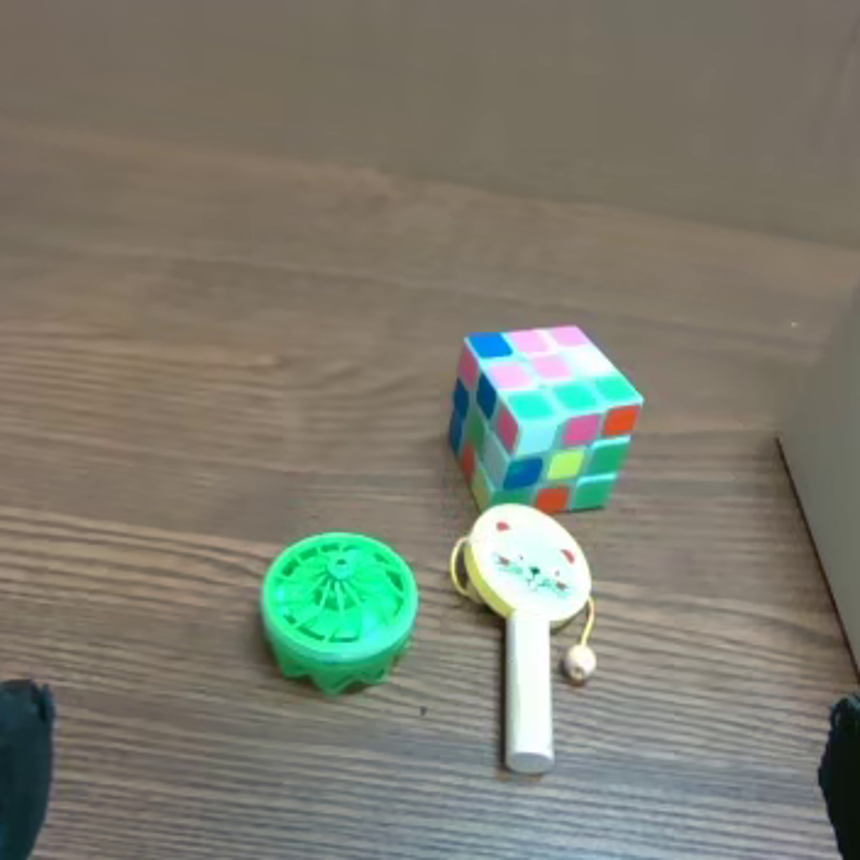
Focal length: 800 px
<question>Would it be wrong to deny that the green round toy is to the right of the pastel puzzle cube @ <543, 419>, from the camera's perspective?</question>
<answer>No</answer>
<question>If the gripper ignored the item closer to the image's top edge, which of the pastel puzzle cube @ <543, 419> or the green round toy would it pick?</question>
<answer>The green round toy</answer>
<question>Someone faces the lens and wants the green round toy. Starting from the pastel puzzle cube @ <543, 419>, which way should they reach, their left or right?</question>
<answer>Right</answer>
